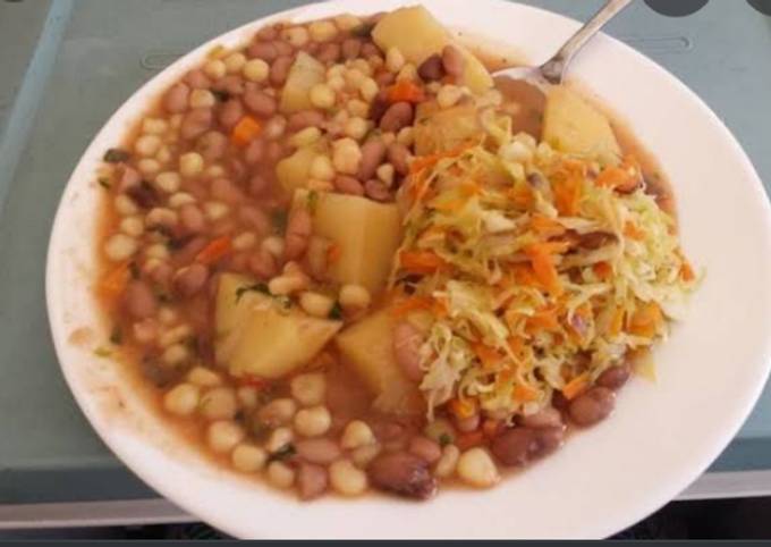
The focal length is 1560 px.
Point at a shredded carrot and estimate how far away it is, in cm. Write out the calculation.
Location: (547, 263)
Opposite edges: (542, 243), (553, 294)
Size in the image = sqrt((553 - 542)**2 + (294 - 243)**2) = 52 px
Real size ~ 1.6 cm
Depth = focal length * real size / size in the image = 1560 * 1.6 / 52 = 48.0 cm
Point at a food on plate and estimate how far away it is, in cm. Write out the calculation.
Location: (383, 261)
Opposite edges: (107, 229), (687, 293)
Size in the image = sqrt((687 - 107)**2 + (293 - 229)**2) = 584 px
Real size ~ 18.3 cm
Depth = focal length * real size / size in the image = 1560 * 18.3 / 584 = 48.9 cm
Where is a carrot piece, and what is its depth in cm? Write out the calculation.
Location: (421, 261)
Opposite edges: (399, 259), (446, 264)
Size in the image = sqrt((446 - 399)**2 + (264 - 259)**2) = 47 px
Real size ~ 1.4 cm
Depth = focal length * real size / size in the image = 1560 * 1.4 / 47 = 46.5 cm
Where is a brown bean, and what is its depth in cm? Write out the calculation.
Location: (525, 445)
Opposite edges: (492, 452), (564, 436)
Size in the image = sqrt((564 - 492)**2 + (452 - 436)**2) = 74 px
Real size ~ 2.2 cm
Depth = focal length * real size / size in the image = 1560 * 2.2 / 74 = 46.4 cm
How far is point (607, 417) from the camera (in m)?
0.468
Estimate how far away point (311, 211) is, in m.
0.506
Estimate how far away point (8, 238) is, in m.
0.552
